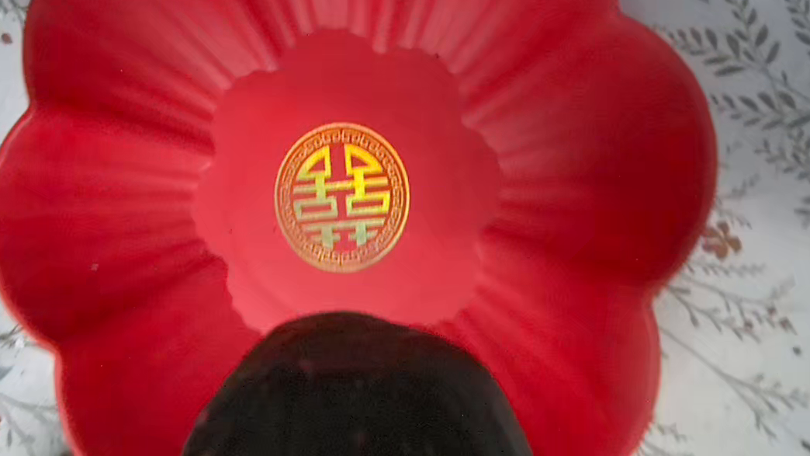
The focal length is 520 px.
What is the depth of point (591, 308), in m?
0.18
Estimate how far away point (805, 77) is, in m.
0.20
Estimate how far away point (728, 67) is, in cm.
20.9
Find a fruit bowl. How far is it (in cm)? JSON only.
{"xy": [358, 105], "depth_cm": 22.7}
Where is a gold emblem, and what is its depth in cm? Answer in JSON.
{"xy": [342, 196], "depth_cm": 22.8}
